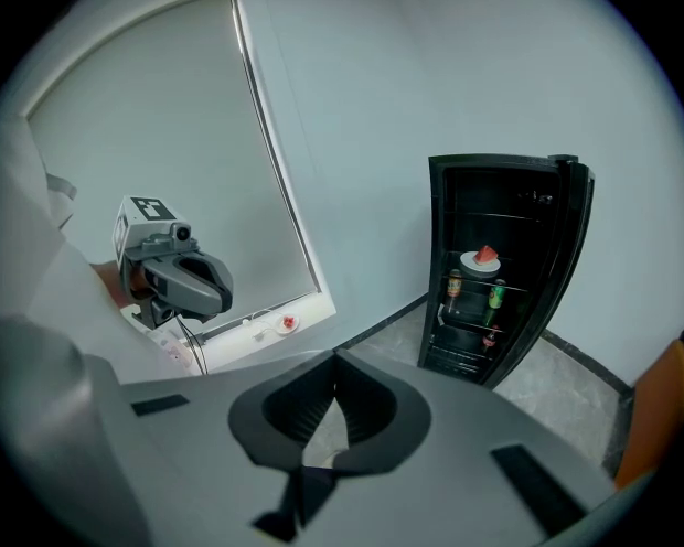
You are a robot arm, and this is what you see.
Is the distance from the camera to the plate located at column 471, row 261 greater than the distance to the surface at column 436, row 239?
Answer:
yep
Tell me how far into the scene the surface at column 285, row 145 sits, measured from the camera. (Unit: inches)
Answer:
Looks like 21.1 in.
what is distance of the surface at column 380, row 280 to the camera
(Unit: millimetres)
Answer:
Close to 1019 mm.
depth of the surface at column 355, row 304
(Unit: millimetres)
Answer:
About 1004 mm.
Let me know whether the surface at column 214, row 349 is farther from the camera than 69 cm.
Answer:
yep
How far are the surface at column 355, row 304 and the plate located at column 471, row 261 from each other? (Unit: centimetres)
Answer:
I get 66.0 cm.
